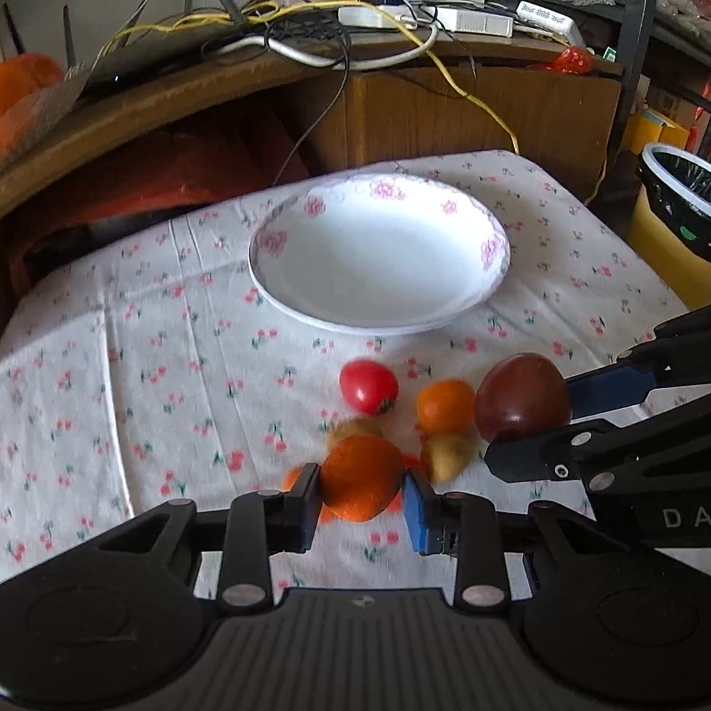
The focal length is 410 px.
Q: If the picture were mirrored vertically, on which side of the small red tomato at (367, 383) would the brown round fruit at (522, 398) show up, right or left?
A: right
Q: Suppose the brown round fruit at (522, 398) and the small red tomato at (367, 383) traded spots. Would the brown round fruit at (522, 398) then be nearer the camera than the small red tomato at (367, 383)?
A: no
Q: If the hand sits mid-frame, which side of it, left or right, has less room to spare because of the brown round fruit at (522, 398)?
A: right
Q: Compared with the brown round fruit at (522, 398), does the small red tomato at (367, 383) need the focus ring turned more toward minimum focus?
A: no
